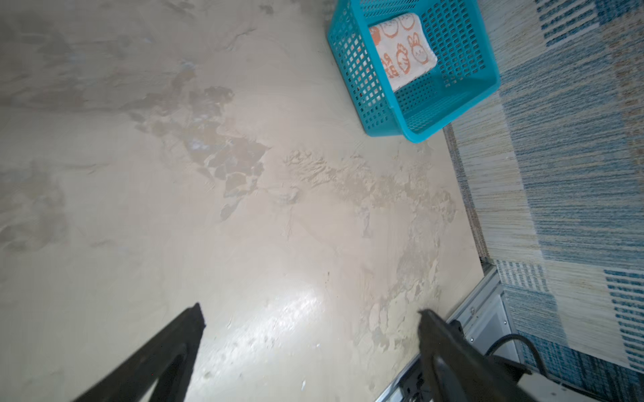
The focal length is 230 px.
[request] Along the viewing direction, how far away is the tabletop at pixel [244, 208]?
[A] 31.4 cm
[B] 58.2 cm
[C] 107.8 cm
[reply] [A] 31.4 cm
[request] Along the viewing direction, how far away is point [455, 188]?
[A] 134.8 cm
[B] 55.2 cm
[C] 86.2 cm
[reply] [B] 55.2 cm
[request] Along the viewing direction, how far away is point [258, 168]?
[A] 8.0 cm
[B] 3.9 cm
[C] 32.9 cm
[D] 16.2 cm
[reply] [C] 32.9 cm
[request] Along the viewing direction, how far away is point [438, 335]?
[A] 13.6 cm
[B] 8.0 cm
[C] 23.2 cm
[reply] [B] 8.0 cm
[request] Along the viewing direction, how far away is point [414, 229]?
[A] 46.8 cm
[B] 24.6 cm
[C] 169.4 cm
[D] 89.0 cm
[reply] [A] 46.8 cm
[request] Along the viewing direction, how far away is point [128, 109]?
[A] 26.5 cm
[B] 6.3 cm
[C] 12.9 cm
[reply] [A] 26.5 cm
